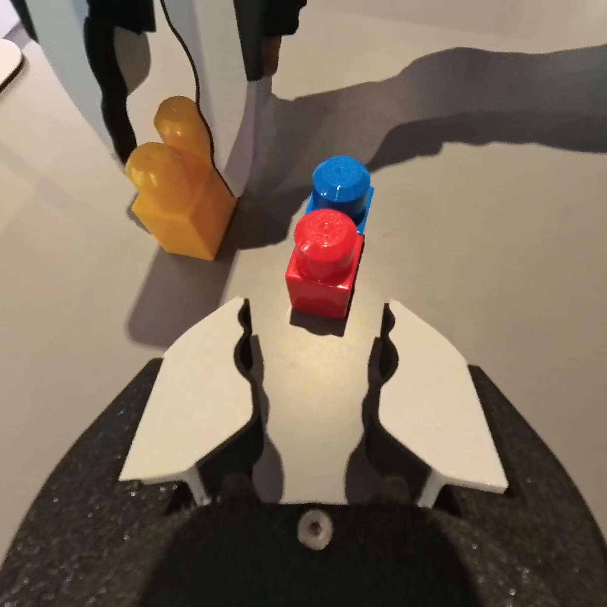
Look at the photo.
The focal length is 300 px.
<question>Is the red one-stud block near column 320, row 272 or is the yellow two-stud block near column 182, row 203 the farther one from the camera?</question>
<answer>the yellow two-stud block</answer>
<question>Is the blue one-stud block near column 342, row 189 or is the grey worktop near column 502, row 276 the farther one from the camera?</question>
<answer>the grey worktop</answer>
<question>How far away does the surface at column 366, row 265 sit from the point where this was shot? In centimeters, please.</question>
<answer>18.4 cm</answer>
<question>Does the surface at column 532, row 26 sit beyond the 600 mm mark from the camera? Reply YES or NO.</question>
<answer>NO</answer>
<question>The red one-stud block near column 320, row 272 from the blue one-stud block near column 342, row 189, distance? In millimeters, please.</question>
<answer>38 mm</answer>
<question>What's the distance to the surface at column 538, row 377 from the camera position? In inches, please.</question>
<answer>5.9 in</answer>
